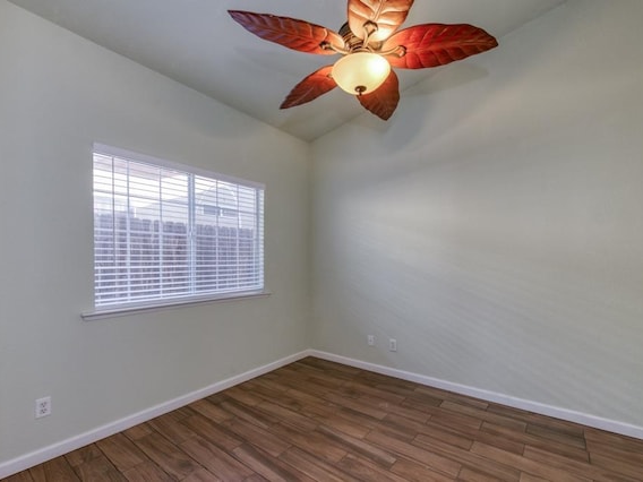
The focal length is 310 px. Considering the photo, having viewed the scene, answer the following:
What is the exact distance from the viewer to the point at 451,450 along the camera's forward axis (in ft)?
6.67

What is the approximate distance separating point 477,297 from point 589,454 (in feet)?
3.88

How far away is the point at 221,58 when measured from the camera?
7.81ft

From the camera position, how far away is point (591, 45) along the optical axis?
2.38 metres

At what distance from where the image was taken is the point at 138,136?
230cm

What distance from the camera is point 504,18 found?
2.55m

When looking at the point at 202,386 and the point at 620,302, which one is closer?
the point at 620,302

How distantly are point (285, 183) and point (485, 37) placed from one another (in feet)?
8.03

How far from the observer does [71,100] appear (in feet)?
6.50

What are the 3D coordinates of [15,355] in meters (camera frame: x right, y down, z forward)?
(-1.75, 0.66, 1.76)

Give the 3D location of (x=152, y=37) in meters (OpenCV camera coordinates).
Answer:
(-1.14, -1.37, 2.10)

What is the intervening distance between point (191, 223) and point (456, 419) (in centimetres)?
264

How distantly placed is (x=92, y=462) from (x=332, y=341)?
237cm

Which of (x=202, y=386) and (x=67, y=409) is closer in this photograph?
(x=67, y=409)

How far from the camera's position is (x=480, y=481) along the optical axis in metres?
1.75

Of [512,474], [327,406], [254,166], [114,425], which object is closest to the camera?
[512,474]

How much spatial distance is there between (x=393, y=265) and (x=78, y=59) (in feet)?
9.76

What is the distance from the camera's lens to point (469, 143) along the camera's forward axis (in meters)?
2.84

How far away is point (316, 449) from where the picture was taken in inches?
79.8

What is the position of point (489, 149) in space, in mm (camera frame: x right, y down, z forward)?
(1444, -784, 2744)

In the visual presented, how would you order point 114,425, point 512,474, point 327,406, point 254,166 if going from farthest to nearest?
point 254,166 > point 327,406 > point 114,425 > point 512,474

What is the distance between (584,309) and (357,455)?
1953 millimetres
